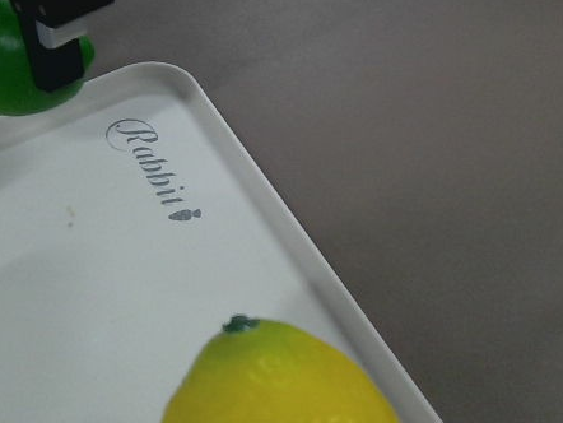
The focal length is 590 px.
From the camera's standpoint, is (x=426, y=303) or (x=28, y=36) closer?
(x=28, y=36)

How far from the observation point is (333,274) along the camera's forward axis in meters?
0.279

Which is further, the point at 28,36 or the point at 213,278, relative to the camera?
the point at 213,278

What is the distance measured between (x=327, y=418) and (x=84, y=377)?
164 mm

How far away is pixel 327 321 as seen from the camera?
277mm

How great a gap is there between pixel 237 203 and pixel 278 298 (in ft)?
0.194

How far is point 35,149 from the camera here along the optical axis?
33.4cm

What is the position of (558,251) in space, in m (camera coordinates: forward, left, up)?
(0.301, -0.136, -0.019)

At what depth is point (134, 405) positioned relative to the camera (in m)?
0.255

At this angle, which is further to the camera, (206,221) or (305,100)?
(305,100)

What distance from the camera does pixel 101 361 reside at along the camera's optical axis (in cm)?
26.5

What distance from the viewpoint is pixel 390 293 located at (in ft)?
0.941

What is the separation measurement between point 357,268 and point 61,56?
0.173 metres

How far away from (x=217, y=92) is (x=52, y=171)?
0.109 m

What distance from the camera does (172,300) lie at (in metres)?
0.283

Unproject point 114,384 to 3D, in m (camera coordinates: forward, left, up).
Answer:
(0.260, 0.074, -0.076)

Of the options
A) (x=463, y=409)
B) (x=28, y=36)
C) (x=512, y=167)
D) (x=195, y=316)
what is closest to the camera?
(x=28, y=36)

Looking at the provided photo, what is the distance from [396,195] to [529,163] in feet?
0.252

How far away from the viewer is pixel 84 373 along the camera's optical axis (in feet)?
0.861

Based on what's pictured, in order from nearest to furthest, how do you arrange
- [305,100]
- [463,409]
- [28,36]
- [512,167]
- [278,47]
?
[28,36], [463,409], [512,167], [305,100], [278,47]

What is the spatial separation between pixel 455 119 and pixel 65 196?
0.227 meters

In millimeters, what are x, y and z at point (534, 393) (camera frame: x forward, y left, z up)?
(262, -107, -77)

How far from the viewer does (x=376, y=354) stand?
0.861 ft
